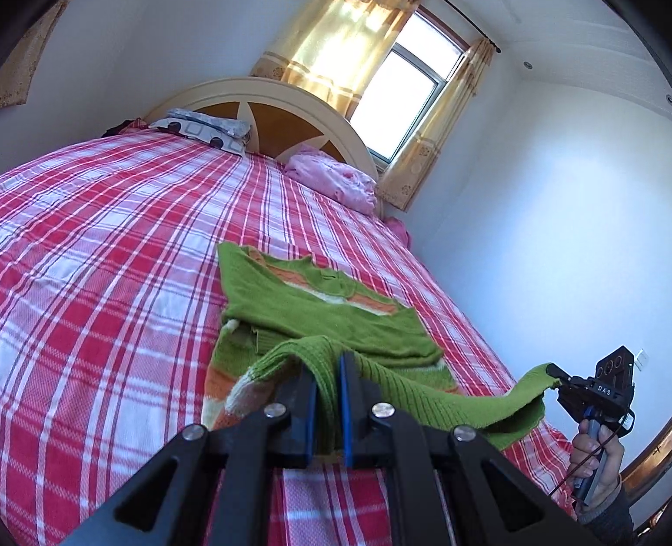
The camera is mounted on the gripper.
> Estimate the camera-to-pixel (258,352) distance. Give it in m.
0.26
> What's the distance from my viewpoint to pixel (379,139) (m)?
1.81
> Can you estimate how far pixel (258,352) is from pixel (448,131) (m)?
2.05
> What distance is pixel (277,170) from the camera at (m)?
1.34
